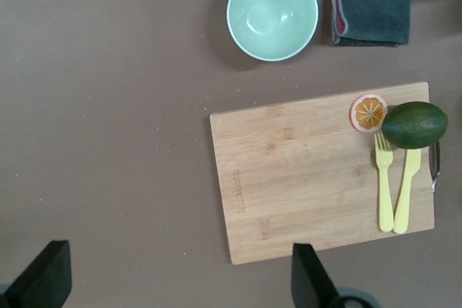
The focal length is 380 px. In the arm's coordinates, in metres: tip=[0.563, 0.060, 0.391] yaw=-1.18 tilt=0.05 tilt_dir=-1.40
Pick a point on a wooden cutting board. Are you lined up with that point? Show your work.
Wooden cutting board: at (299, 172)
Where the gripper would land: (185, 121)
Gap right in the image ≈ 0.168 m
Gap up in the image ≈ -0.079 m
Image right, in the arm's axes = (cos(yaw), sin(yaw)) = (cos(-1.18), sin(-1.18)) = (0.381, -0.925)
Image up, in the arm's axes = (-sin(yaw), cos(yaw)) = (0.925, 0.381)
Move = gap right × image right + gap up × image up = 0.168 × (0.381, -0.925) + (-0.079) × (0.925, 0.381) = (-0.009, -0.185) m
Target = tip + move = (0.563, 0.060) + (-0.009, -0.185) = (0.554, -0.125) m
Length of the move = √((-0.009)² + (-0.185)²) = 0.185 m
Lined up (within 0.02 m)? 0.185 ≥ 0.02, so no
